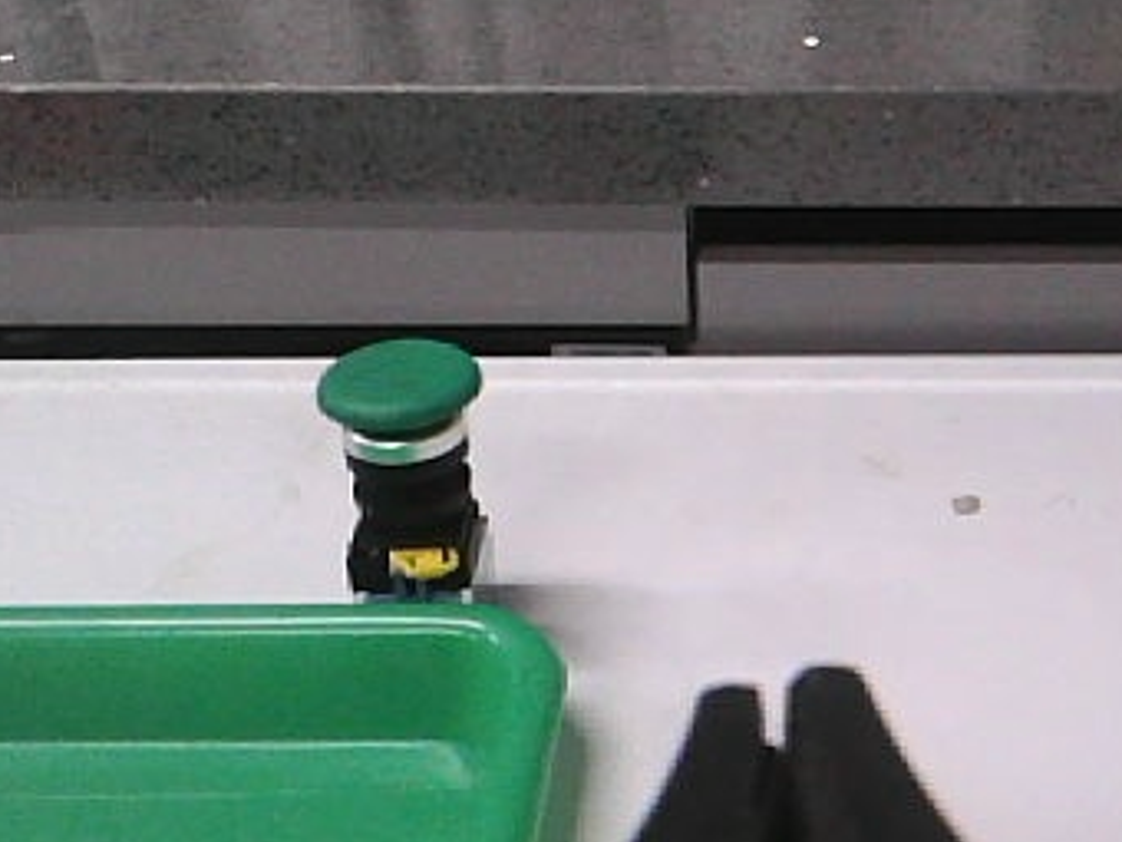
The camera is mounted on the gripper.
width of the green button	4cm
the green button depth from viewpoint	38cm
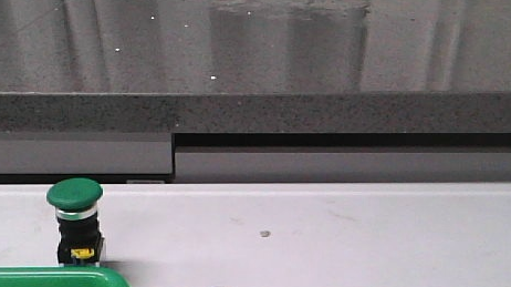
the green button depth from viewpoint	38cm
